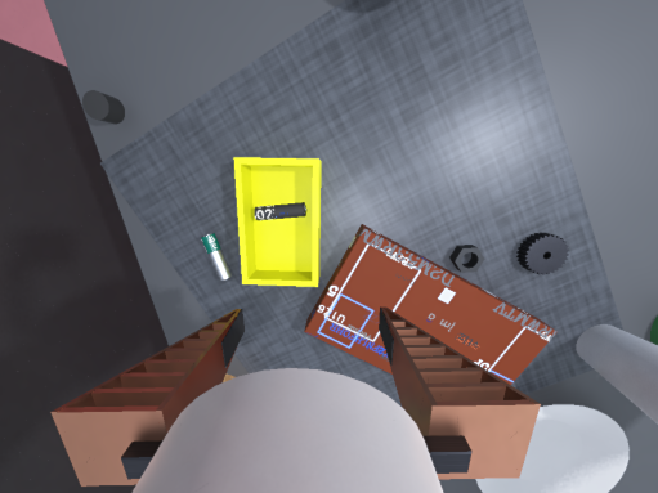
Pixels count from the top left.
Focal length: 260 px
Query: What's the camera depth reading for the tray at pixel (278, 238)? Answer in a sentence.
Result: The estimated depth of the tray at pixel (278, 238) from the camera is 27.3 cm.
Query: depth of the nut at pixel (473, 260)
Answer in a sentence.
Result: The distance from the camera to the nut at pixel (473, 260) comes out to 26.9 cm.
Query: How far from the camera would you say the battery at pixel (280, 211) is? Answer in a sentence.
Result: The estimated depth of the battery at pixel (280, 211) from the camera is 25.1 cm.
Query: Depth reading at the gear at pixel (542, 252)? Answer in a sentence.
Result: From the lens, the gear at pixel (542, 252) is about 25.6 cm away.
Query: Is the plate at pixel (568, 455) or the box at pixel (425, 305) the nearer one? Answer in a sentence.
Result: When the plate at pixel (568, 455) and the box at pixel (425, 305) are compared by distance to the camera, the closer is the box.
